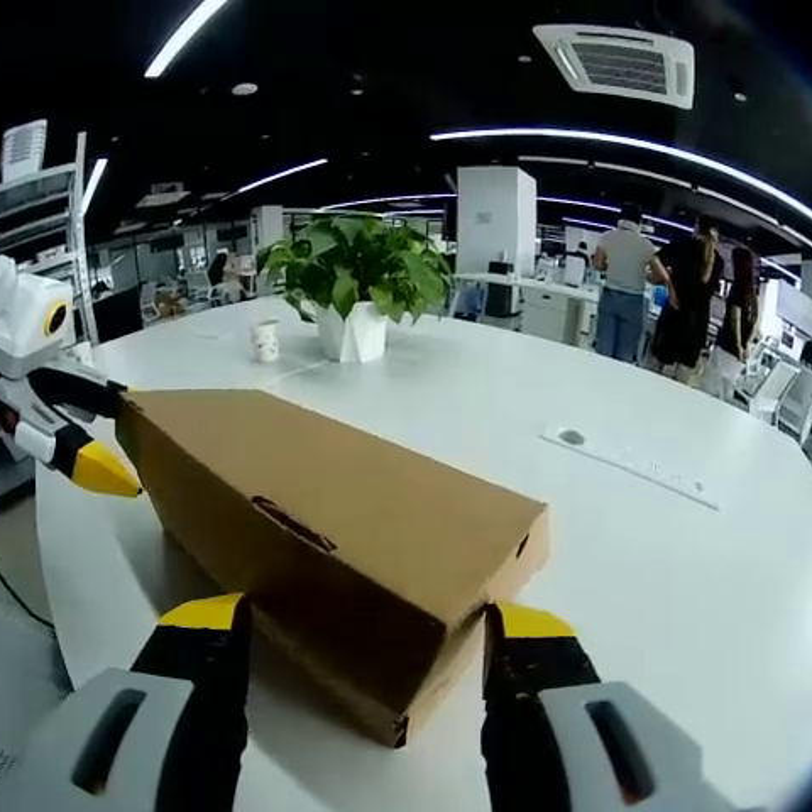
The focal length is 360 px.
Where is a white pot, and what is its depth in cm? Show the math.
Position in the image: (356, 339)
Edges: (322, 338), (386, 328)
Size in pixels = sqrt((386 - 322)**2 + (338 - 328)**2) = 65 px
Physical size ~ 13.2 cm
Distance from the camera = focal length * physical size / size in pixels = 360 * 13.2 / 65 = 73.1 cm
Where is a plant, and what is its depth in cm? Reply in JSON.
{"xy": [344, 261], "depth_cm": 58.3}
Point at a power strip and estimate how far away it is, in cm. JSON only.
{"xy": [565, 438], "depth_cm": 44.3}
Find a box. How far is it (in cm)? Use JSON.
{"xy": [366, 618], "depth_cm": 8.4}
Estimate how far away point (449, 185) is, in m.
4.768
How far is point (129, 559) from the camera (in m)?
0.269
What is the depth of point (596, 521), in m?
0.300
